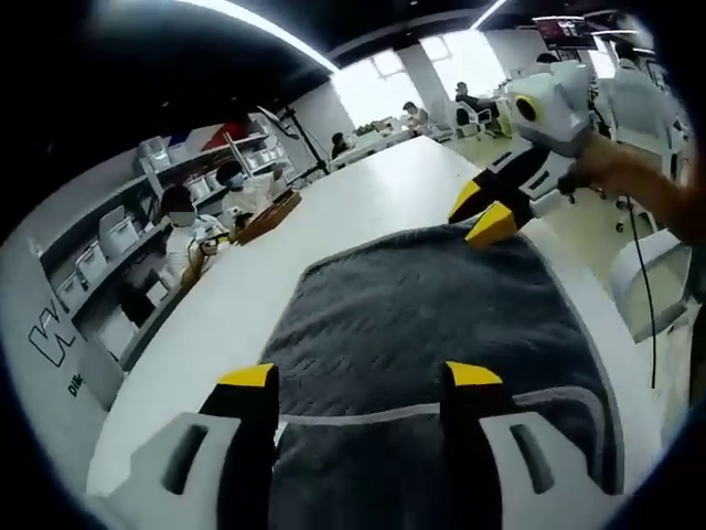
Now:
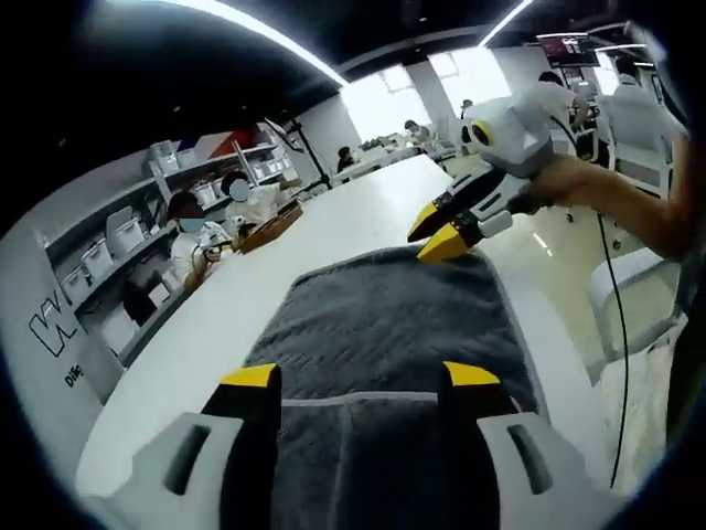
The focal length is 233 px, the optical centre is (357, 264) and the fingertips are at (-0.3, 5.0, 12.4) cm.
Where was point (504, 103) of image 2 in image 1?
[548, 79]
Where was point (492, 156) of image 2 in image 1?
[537, 133]
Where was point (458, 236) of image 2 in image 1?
[510, 216]
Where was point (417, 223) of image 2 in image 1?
[458, 203]
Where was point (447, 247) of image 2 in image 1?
[496, 228]
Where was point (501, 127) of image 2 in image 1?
[549, 103]
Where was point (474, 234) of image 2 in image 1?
[525, 214]
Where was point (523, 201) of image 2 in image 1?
[568, 180]
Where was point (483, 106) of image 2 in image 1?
[528, 81]
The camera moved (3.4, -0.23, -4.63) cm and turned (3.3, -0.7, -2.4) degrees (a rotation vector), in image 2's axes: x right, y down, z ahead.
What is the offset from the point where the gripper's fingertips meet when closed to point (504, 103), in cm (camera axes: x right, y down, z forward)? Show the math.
In image 1: (548, 79)
Lens distortion: too large to triangulate
Depth ≈ 13.9 cm
Right of the camera ≈ 13.2 cm
Down from the camera ≈ -14.4 cm
Offset = (right, down, depth) - fingertips = (13.2, -14.4, 13.9) - (-0.3, 5.0, 12.4) = (13.5, -19.4, 1.5) cm
Between the fingers? no
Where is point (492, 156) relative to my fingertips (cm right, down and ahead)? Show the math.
In image 1: (537, 133)
Lens distortion: too large to triangulate
Depth ≈ 18.2 cm
Right of the camera ≈ 13.2 cm
Down from the camera ≈ -10.6 cm
Offset = (right, down, depth) - fingertips = (13.2, -10.6, 18.2) - (-0.3, 5.0, 12.4) = (13.5, -15.6, 5.8) cm
Between the fingers? no
